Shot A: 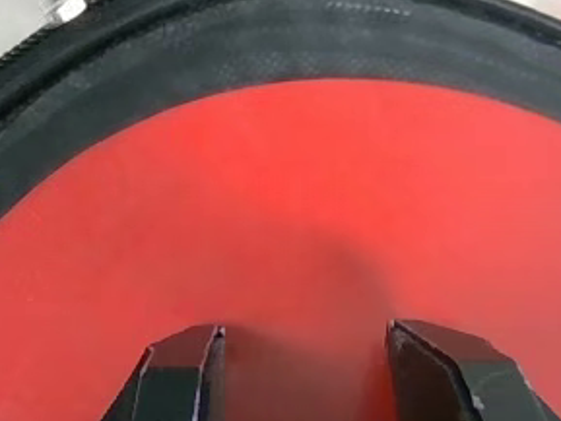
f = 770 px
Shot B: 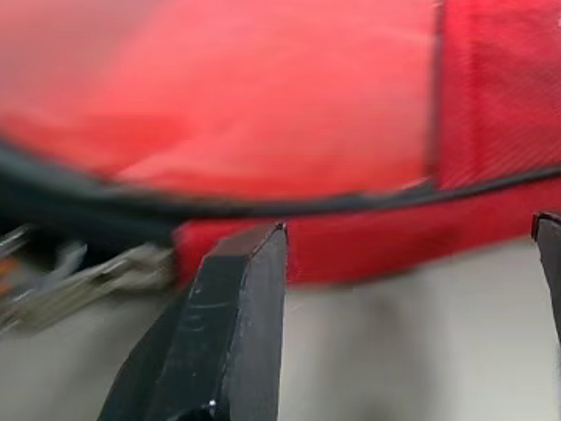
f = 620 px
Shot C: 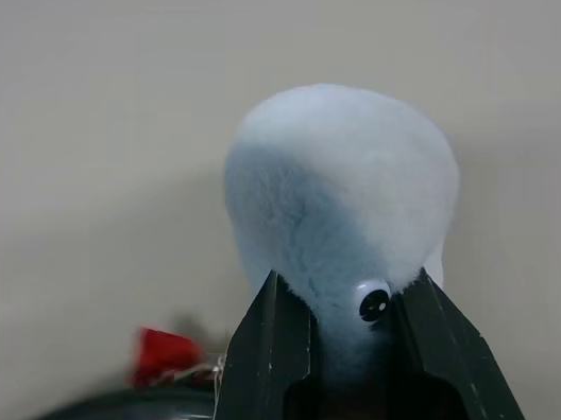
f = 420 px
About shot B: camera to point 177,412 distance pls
roughly 6.4 cm
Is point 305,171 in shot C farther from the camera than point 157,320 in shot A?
no
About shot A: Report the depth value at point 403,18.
roughly 12.4 cm
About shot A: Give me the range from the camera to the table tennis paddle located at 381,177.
roughly 11.5 cm
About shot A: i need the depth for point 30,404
roughly 8.8 cm
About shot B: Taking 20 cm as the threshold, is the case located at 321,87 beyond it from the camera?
no
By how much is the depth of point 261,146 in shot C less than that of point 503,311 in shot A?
3.7 cm
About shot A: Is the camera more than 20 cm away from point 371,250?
no
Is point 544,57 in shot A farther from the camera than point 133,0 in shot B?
no
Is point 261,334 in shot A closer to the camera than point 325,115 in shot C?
no
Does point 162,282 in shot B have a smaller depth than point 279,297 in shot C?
no
